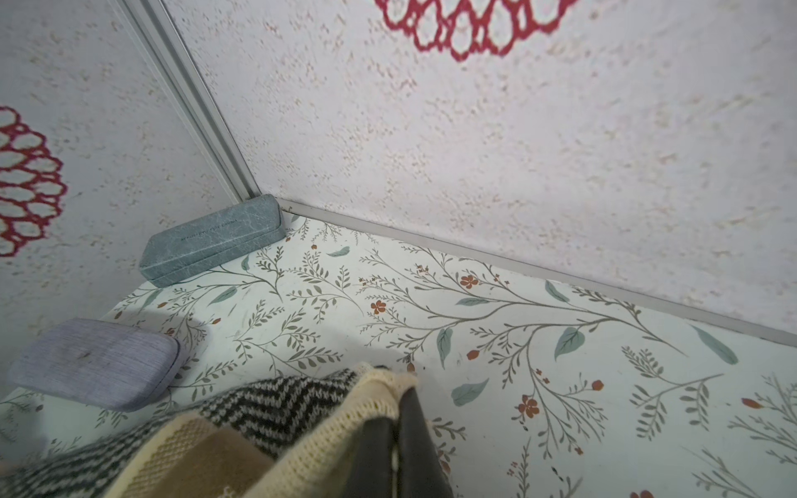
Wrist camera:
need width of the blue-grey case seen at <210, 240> 0.07 meters
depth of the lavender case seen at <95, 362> 0.24 meters
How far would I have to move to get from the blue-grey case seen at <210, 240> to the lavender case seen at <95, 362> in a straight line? 0.15 meters
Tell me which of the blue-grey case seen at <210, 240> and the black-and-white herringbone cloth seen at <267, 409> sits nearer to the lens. the black-and-white herringbone cloth
